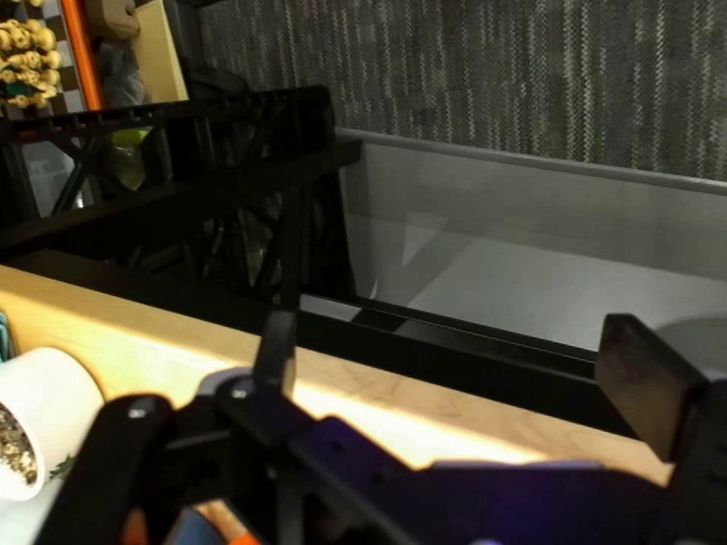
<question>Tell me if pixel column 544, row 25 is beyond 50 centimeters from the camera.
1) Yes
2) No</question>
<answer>1) Yes</answer>
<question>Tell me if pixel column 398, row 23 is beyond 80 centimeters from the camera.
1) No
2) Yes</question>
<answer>2) Yes</answer>
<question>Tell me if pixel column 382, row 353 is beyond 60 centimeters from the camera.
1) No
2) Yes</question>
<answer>1) No</answer>
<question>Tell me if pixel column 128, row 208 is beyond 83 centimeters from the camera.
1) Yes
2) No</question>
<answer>2) No</answer>
